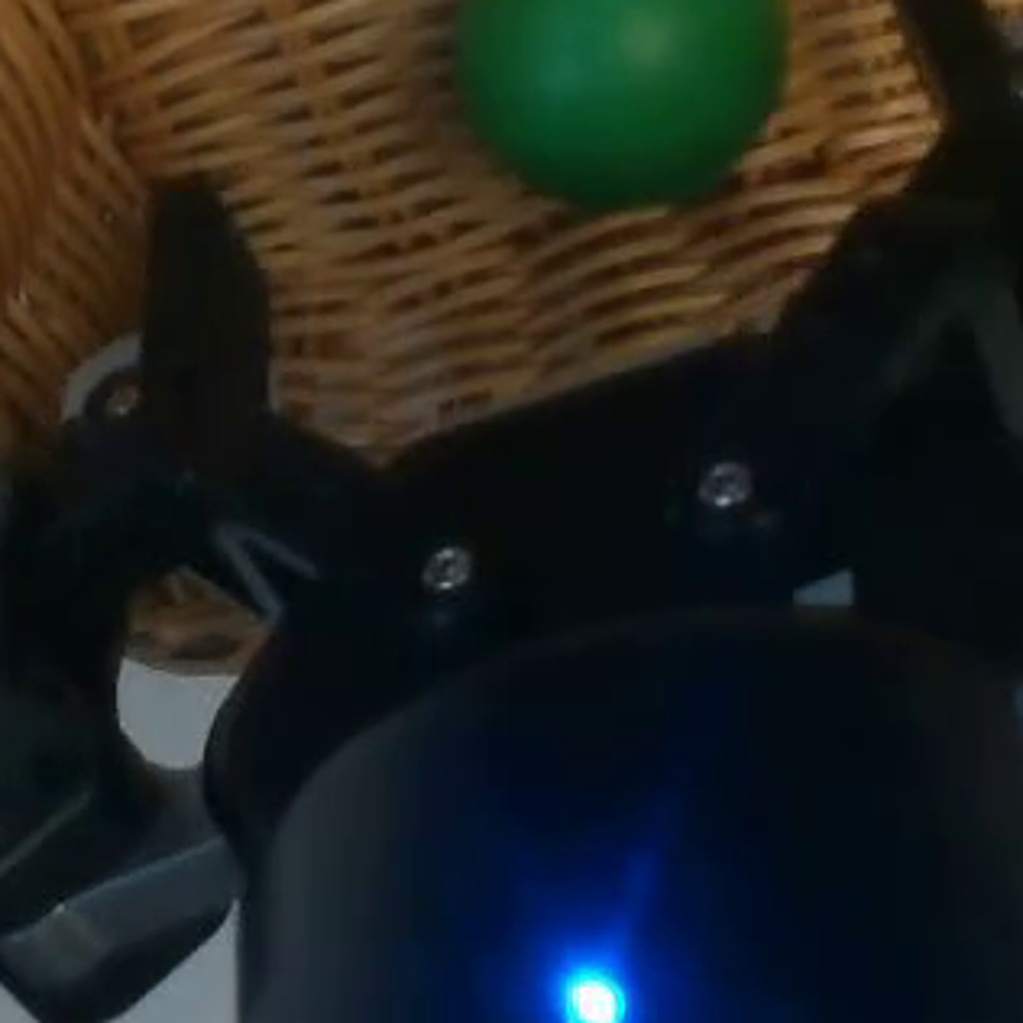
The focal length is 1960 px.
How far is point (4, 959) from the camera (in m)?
0.15
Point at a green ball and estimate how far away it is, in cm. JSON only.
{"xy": [619, 14], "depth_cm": 25.0}
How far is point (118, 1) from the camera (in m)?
0.28
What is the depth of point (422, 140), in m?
0.29
